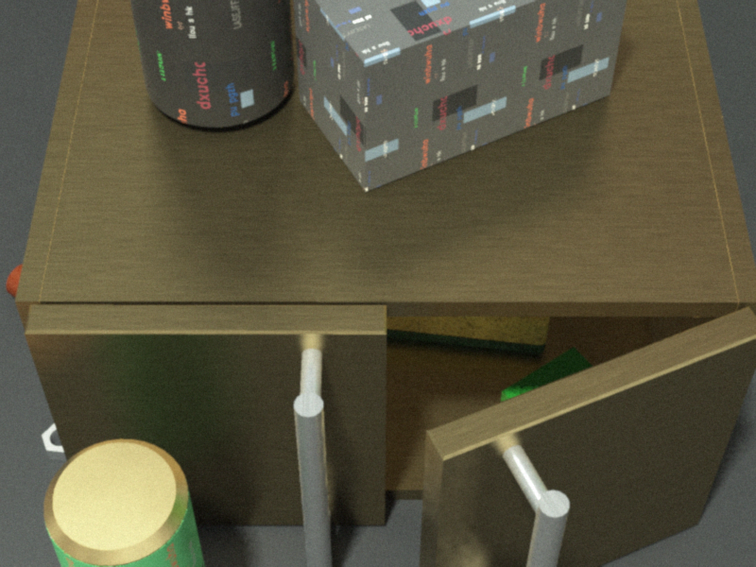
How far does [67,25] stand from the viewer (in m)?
0.868

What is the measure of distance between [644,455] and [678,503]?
66 millimetres

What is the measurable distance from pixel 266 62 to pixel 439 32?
0.084 m

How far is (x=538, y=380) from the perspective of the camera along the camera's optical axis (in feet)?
2.203

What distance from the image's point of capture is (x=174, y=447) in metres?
0.592

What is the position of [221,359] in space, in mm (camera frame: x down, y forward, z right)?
(30, 541, -61)

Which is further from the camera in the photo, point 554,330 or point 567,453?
point 554,330

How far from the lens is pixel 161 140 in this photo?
59.1cm

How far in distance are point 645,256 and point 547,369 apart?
0.452ft

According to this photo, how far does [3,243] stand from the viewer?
756mm

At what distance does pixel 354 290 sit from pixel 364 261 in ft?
0.050

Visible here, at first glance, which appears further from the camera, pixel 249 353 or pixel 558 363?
pixel 558 363

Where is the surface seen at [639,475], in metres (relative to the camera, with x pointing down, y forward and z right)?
(0.080, 0.576, 0.109)

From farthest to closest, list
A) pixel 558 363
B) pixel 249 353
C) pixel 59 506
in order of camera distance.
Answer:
pixel 558 363
pixel 249 353
pixel 59 506

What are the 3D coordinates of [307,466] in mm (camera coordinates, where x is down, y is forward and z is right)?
(71, 536, -27)

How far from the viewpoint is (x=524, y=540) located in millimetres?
574

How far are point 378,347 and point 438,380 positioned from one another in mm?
159

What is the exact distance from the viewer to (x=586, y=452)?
53.7cm

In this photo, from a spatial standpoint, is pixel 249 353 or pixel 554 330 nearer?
pixel 249 353

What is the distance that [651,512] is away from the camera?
0.611 meters

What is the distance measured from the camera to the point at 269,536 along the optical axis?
645mm

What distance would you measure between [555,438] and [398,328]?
0.629 ft

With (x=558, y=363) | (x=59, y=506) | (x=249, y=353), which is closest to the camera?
(x=59, y=506)
